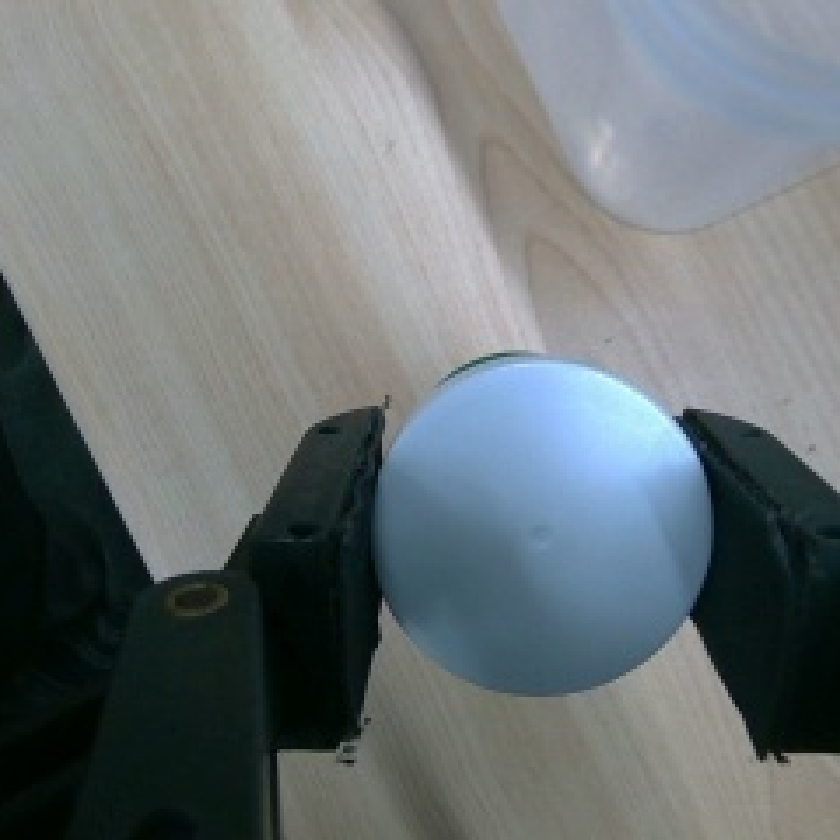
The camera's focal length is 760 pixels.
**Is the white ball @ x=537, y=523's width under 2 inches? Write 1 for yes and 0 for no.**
1

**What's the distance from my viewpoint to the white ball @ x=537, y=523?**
83 millimeters

